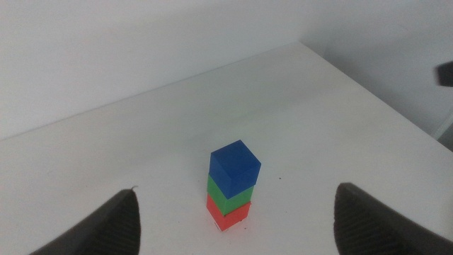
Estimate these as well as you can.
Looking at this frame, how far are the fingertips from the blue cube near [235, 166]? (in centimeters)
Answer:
30.3
